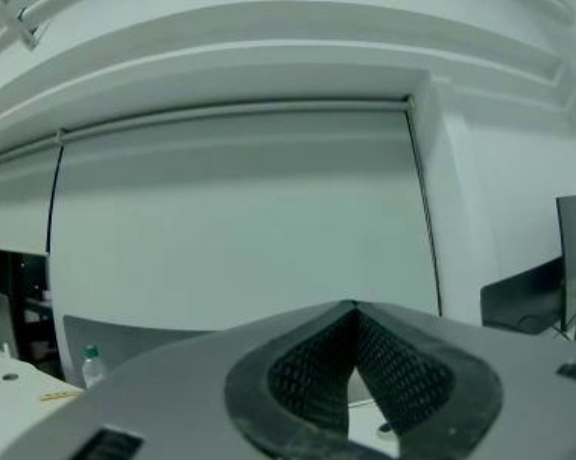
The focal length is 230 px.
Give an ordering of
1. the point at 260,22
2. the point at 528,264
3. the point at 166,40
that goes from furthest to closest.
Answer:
the point at 166,40 → the point at 260,22 → the point at 528,264

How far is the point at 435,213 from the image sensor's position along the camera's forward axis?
0.737 meters

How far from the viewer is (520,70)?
0.592m

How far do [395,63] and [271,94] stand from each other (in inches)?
20.03

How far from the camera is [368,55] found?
64.3 cm

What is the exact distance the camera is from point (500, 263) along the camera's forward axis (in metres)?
0.558

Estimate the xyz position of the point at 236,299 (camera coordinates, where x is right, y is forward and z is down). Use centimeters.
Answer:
(-18.5, 83.3, 24.5)

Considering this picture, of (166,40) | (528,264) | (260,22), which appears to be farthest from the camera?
(166,40)

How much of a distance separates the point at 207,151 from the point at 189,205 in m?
0.222

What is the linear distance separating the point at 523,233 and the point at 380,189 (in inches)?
23.22

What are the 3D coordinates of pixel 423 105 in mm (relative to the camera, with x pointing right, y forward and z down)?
(523, 715, -499)

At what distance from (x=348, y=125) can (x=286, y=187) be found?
0.366 meters

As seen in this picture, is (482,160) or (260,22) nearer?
(482,160)

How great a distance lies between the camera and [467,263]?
579 millimetres

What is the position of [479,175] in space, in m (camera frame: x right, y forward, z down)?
(0.624, 0.565, -0.167)

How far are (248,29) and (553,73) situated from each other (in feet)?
5.582

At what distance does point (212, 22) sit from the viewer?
0.679 metres

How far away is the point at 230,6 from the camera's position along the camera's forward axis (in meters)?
0.617

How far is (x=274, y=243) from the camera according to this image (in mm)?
836

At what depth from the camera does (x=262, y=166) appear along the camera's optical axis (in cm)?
86.4

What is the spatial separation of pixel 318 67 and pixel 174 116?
0.628 m

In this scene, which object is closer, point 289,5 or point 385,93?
point 289,5

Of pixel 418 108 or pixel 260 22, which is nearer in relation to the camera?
pixel 260 22
